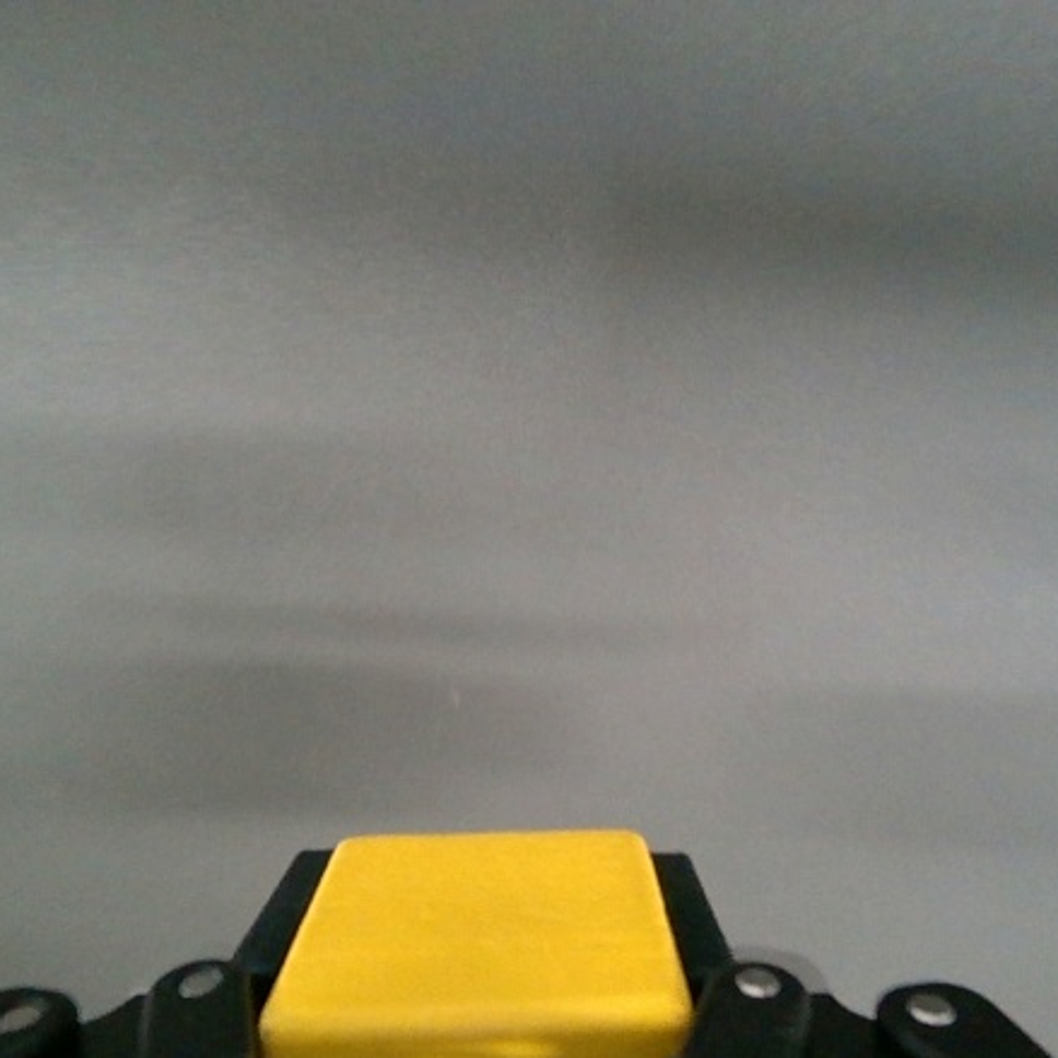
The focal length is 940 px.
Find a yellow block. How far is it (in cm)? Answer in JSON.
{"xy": [478, 998], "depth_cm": 10.8}
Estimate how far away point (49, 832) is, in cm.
32.9
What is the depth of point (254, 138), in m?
0.27
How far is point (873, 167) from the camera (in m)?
0.27
